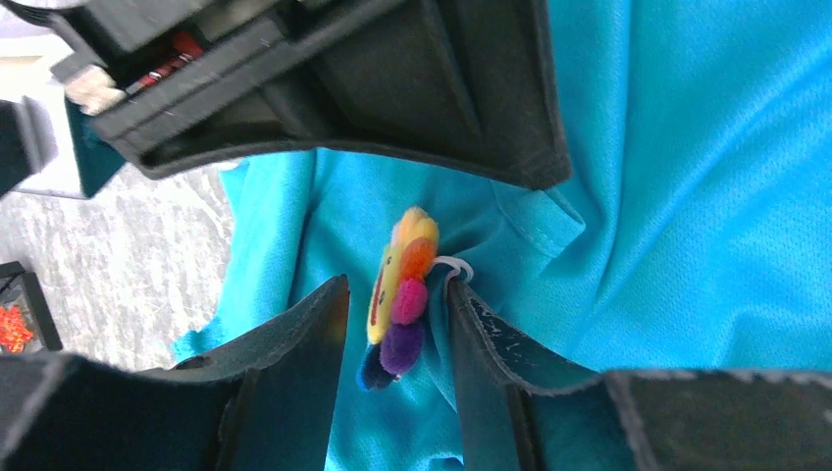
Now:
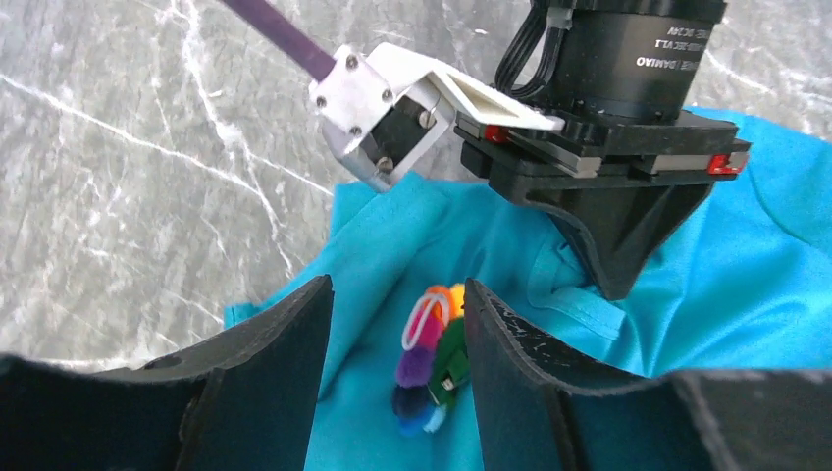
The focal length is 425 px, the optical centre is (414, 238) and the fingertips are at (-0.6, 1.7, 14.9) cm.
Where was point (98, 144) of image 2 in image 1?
[87, 212]
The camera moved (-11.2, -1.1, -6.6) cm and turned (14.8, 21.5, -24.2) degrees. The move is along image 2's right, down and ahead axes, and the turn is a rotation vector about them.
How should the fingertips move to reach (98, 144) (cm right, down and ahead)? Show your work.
In image 1: (87, 212)
Lens distortion: small
Without the rotation = (87, 212) rotated by (-14.8, -21.5, 24.2) degrees = (-223, 97)
Disparity in x = -223 − 98 = -321 px
Pixels from centre = -223 − 414 = -637 px
Depth = (focal length × move right − pixels from centre × move ahead) / disparity = (425 × (-11.2) − (-637) × (-6.6)) / (-321) = (-4760 − 4204.2) / (-321) = -8964.2 / (-321) = 27.9 cm
Right of the camera ≈ -21.1 cm
Down from the camera ≈ -6.2 cm
Offset = (right, down, depth) − fingertips = (-21.1, -6.2, 27.9) − (-0.6, 1.7, 14.9) = (-20.5, -7.9, 13.0) cm
Is that point where the fingertips would close? no
